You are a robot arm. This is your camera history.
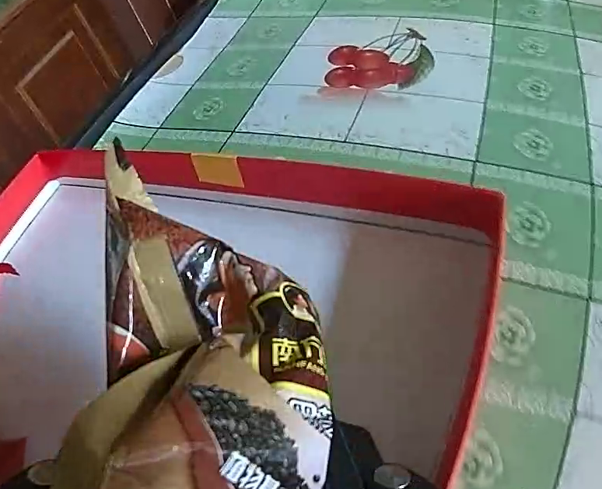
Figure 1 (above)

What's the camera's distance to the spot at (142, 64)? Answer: It's about 35.2 cm away.
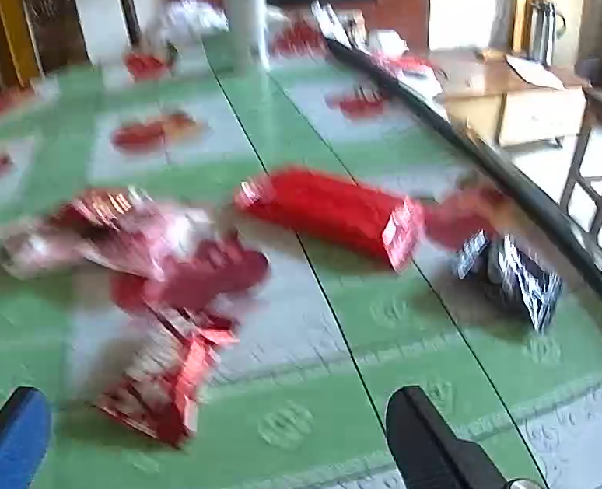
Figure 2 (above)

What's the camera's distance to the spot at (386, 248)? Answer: Maybe 26.3 cm.
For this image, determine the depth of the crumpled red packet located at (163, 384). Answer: About 18.3 cm.
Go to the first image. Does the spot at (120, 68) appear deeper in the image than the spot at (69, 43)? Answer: yes
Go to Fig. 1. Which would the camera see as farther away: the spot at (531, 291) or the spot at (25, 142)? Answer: That's the spot at (25, 142).
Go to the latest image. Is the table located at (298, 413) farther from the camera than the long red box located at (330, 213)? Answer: no
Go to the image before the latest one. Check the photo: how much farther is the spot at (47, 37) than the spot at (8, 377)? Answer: Roughly 74.0 cm.
